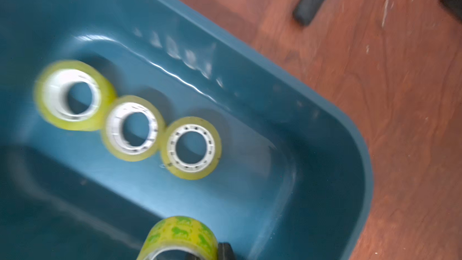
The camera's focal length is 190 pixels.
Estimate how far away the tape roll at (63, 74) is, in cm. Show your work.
Physical size ≈ 4.7 cm
Opposite edges: (58, 127), (88, 65)
Size in the image = sqrt((88 - 58)^2 + (127 - 65)^2) = 69 px
Distance = focal length * physical size / size in the image = 190 * 4.7 / 69 = 12.9 cm
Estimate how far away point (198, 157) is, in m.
0.163
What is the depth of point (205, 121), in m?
0.150
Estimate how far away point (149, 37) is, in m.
0.130
